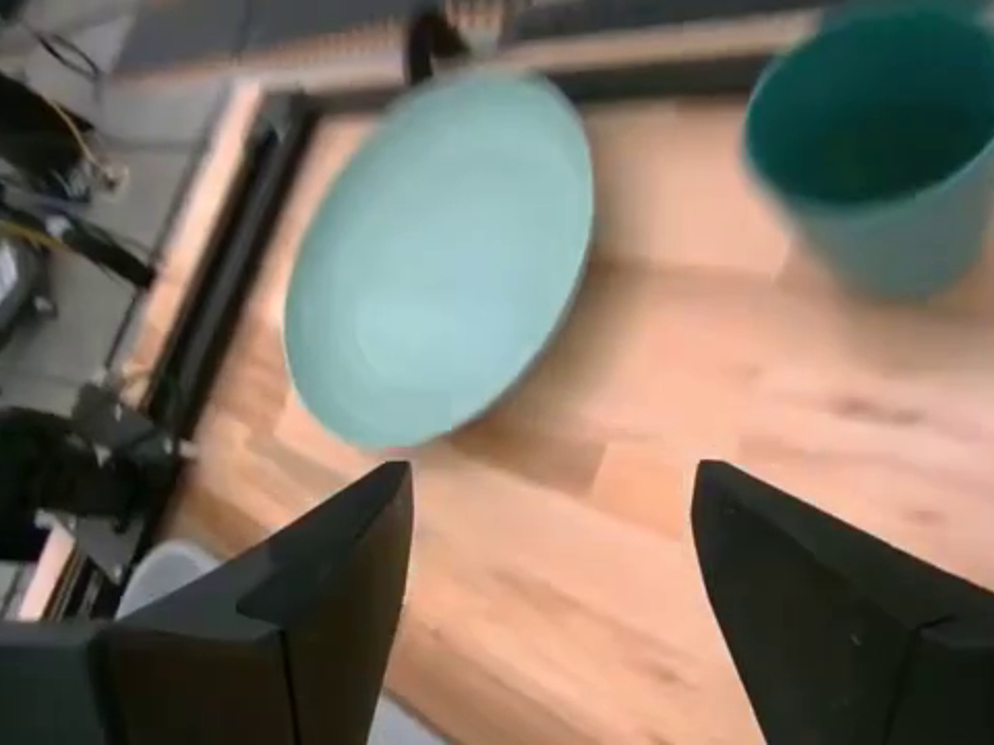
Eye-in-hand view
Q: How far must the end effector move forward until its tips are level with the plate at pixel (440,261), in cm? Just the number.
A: 36.4
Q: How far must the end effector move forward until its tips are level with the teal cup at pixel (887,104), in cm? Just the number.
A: 17.1
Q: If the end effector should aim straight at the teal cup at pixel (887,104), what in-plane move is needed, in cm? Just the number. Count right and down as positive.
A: [13.7, -6.4]
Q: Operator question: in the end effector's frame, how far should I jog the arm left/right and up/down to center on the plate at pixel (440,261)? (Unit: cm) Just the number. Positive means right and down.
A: [-4.6, 3.3]
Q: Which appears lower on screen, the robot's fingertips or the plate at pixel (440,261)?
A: the robot's fingertips
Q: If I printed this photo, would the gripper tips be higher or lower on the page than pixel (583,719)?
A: higher
